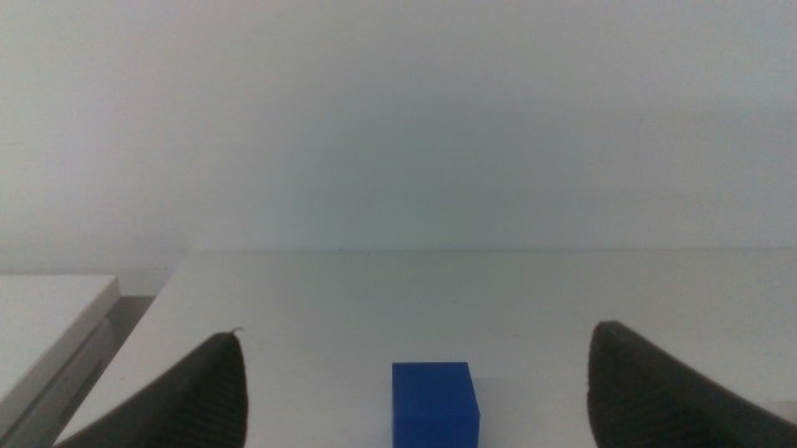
| TCP lateral offset to the blue cube | 2 cm to the right |
| end effector to the blue cube axial | 17 cm |
| up/down move to align with the blue cube (tool frame) | 15 cm down |
